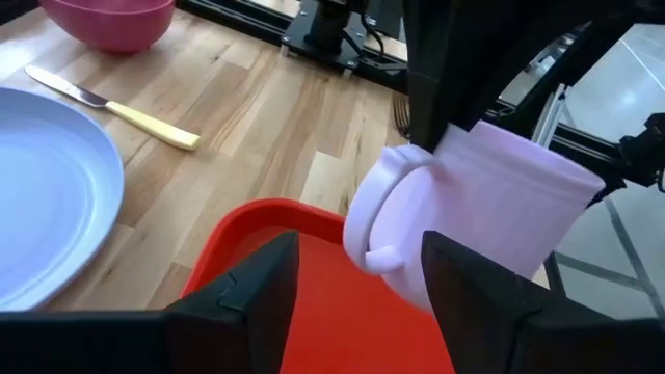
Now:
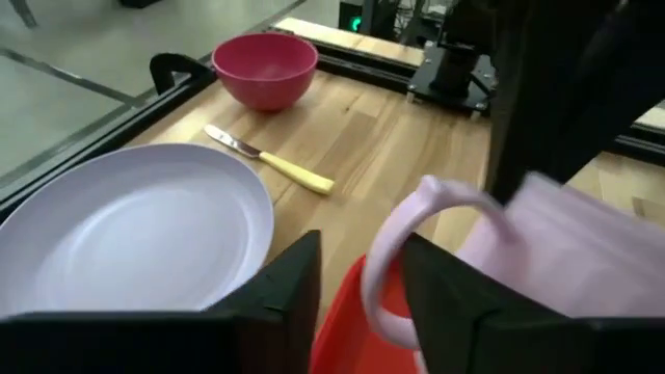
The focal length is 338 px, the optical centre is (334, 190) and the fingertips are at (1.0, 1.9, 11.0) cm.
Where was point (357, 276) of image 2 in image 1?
[232, 225]
